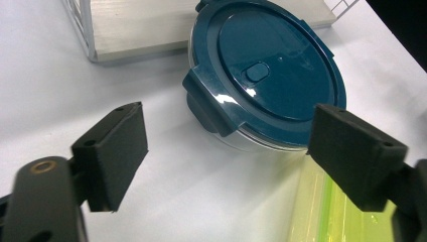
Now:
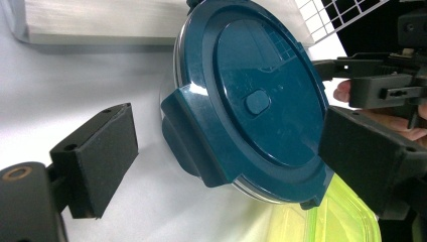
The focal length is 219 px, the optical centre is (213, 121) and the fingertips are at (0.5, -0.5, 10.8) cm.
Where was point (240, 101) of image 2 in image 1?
[241, 73]
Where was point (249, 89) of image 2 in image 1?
[249, 63]
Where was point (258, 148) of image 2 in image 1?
[260, 106]
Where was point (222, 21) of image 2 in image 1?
[224, 17]
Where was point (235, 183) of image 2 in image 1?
[240, 130]
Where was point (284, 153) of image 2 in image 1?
[287, 109]
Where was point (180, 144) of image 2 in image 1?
[201, 111]
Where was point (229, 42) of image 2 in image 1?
[230, 31]
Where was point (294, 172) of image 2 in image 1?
[299, 125]
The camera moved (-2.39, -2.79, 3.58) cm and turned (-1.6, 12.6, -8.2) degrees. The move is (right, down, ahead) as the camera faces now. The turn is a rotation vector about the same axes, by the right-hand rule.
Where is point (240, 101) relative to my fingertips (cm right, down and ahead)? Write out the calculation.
In image 1: (241, 73)
Lens distortion: small
Without the rotation = (241, 73) rotated by (1.6, -12.6, 8.2) degrees = (200, 68)
Shift in x = 200 - 240 = -40 px
Pixels from centre = 200 - 213 = -13 px
Depth = (focal length * move right - pixels from centre * move ahead) / shift = (219 * (-2.39) - (-13) * 3.58) / (-40) = (-523.41 - (-46.54)) / (-40) = -476.87 / (-40) = 11.9 cm
Right of the camera = (x - centre x) * depth / focal length = (240 - 213) * 11.9 / 219 = 1.5 cm
Down from the camera = (y - centre y) * depth / focal length = (101 - 121) * 11.9 / 219 = -1.1 cm
Offset = (right, down, depth) - fingertips = (1.5, -1.1, 11.9) - (0.5, -0.5, 10.8) = (1.0, -0.6, 1.1) cm
If I closed now, would that point be between the fingertips? maybe
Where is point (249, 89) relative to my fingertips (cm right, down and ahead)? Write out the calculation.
In image 1: (249, 63)
Lens distortion: small
Without the rotation = (249, 63) rotated by (1.6, -12.6, 8.2) degrees = (209, 60)
Shift in x = 209 - 249 = -40 px
Pixels from centre = 209 - 213 = -4 px
Depth = (focal length * move right - pixels from centre * move ahead) / shift = (219 * (-2.39) - (-4) * 3.58) / (-40) = (-523.41 - (-14.32)) / (-40) = -509.09 / (-40) = 12.7 cm
Right of the camera = (x - centre x) * depth / focal length = (249 - 213) * 12.7 / 219 = 2.1 cm
Down from the camera = (y - centre y) * depth / focal length = (89 - 121) * 12.7 / 219 = -1.9 cm
Offset = (right, down, depth) - fingertips = (2.1, -1.9, 12.7) - (0.5, -0.5, 10.8) = (1.6, -1.4, 1.9) cm
If I closed now, would that point be between the fingertips? no
